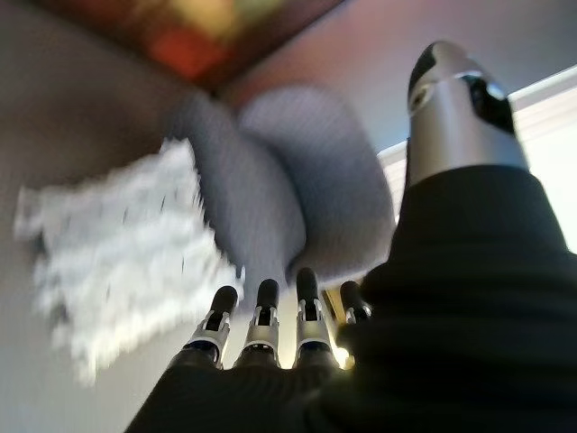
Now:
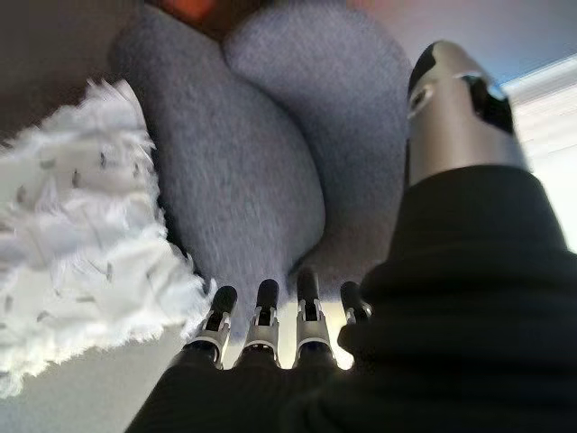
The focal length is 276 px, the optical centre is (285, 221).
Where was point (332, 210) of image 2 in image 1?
[310, 226]
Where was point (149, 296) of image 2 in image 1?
[205, 278]
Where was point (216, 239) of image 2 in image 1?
[243, 241]
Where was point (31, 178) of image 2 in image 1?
[132, 203]
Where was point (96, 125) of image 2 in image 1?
[169, 169]
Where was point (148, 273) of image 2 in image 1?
[204, 263]
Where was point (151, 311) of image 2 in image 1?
[207, 291]
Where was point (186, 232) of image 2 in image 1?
[223, 237]
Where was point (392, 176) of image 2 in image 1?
[353, 198]
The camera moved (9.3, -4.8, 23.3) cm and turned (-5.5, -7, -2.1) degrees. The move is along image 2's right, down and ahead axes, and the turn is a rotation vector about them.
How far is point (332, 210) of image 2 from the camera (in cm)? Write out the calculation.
Match in image 1: (310, 226)
Lens distortion: small
Without the rotation = (310, 226) rotated by (5.5, 7, 2.1) degrees = (345, 201)
Shift in x = 345 − 332 = 13 px
Pixels from centre = 345 − 285 = 60 px
Depth = (focal length × move right − pixels from centre × move ahead) / shift = (276 × 9.3 − 60 × 23.3) / 13 = (2566.8 − 1398) / 13 = 1168.8 / 13 = 89.9 cm
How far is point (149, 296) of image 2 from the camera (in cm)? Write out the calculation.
Match in image 1: (205, 278)
Lens distortion: small
Without the rotation = (205, 278) rotated by (5.5, 7, 2.1) degrees = (240, 247)
Shift in x = 240 − 149 = 91 px
Pixels from centre = 240 − 285 = -45 px
Depth = (focal length × move right − pixels from centre × move ahead) / shift = (276 × 9.3 − (-45) × 23.3) / 91 = (2566.8 − (-1048.5)) / 91 = 3615.3 / 91 = 39.7 cm
